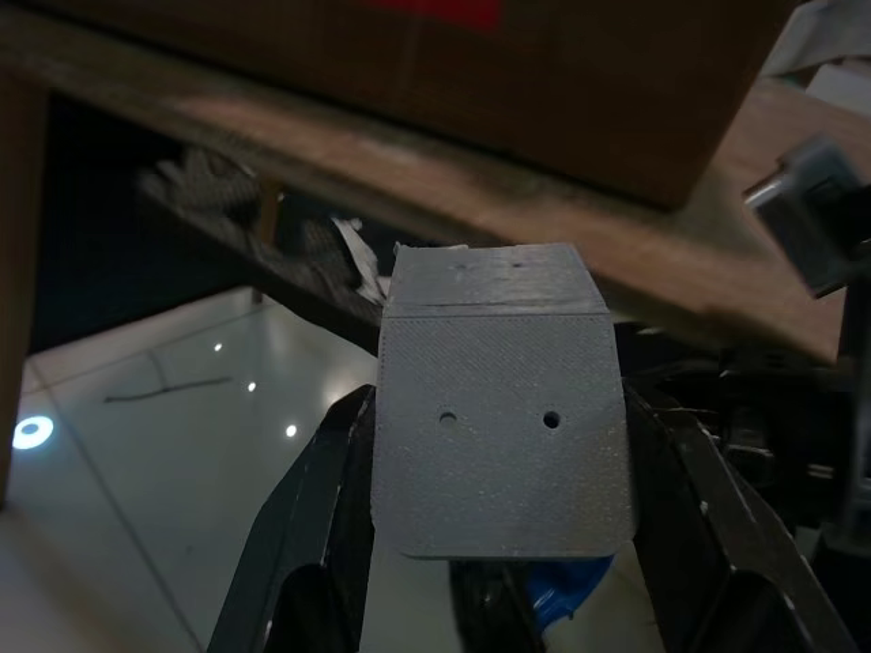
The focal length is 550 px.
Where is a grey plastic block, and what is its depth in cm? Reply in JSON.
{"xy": [504, 448], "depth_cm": 9.6}
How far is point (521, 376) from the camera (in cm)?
10.0
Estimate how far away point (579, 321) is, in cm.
10.2
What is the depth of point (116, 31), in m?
0.340
